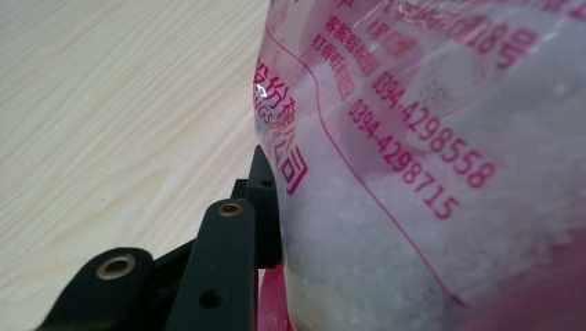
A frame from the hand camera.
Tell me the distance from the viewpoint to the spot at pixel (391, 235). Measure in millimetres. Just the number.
64

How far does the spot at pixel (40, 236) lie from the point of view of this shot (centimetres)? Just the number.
15.5

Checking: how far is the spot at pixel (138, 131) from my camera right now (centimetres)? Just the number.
17.8

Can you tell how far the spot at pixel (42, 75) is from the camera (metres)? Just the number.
0.231

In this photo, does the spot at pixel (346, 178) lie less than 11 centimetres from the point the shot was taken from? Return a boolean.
true

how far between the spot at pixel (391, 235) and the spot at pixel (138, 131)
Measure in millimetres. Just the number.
164

